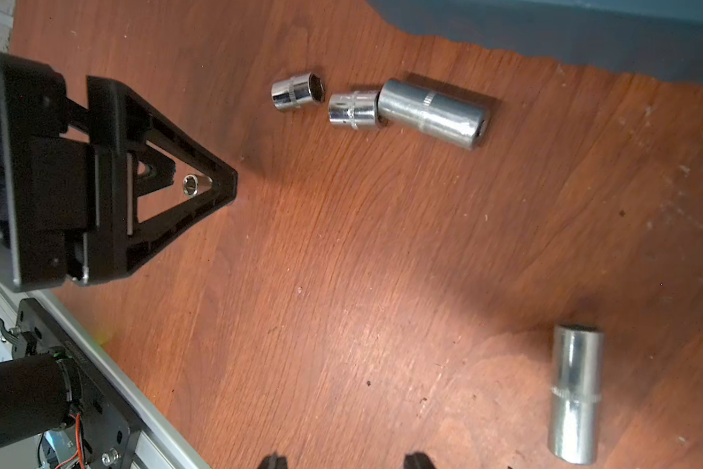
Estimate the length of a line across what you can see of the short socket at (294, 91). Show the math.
True size ≈ 2.8 cm
Opposite edges: (272, 96), (323, 86)
Apparent size = √((323 - 272)² + (96 - 86)²) = 52 px
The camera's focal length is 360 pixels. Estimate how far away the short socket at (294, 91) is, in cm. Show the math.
Distance = focal length × true size / apparent size = 360 × 2.8 / 52 = 19.4 cm
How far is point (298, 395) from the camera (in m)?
0.214
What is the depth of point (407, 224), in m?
0.177
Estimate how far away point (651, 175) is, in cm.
13.1
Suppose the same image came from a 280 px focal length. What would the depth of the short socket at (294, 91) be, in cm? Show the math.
Distance = focal length × true size / apparent size = 280 × 2.8 / 52 = 15.1 cm
